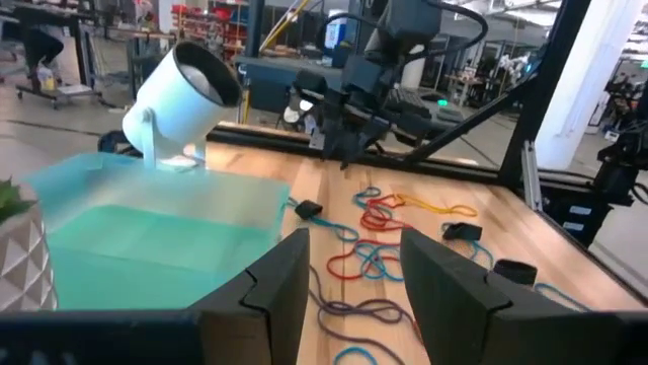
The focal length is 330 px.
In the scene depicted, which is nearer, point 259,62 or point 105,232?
point 105,232

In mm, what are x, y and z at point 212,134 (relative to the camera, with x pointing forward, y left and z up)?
(711, 249, 112)

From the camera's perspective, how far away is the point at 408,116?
1.349 feet

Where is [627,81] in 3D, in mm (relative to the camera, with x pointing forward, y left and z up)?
(3803, -3519, 1220)

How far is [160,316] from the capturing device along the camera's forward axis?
3.5 cm

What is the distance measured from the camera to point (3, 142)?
2461 mm

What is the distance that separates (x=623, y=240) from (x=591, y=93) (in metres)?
1.454

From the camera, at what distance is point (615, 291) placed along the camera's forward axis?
1.338ft

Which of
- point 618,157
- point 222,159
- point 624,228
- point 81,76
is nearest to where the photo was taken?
point 222,159

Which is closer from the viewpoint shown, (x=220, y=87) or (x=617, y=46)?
(x=220, y=87)

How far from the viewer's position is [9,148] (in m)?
2.391

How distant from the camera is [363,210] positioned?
513 millimetres

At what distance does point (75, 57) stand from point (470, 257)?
4869mm

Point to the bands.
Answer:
(348,309)

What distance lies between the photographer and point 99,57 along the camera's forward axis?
4058 mm

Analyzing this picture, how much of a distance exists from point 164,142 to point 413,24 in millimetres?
357

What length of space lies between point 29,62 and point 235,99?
14.426 feet

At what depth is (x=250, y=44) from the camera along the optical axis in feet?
3.707
